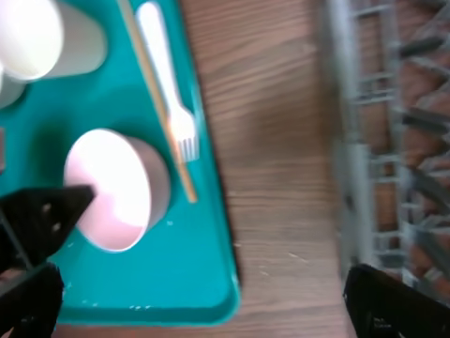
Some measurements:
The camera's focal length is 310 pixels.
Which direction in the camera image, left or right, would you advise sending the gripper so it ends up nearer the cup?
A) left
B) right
A
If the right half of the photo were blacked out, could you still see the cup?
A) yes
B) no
A
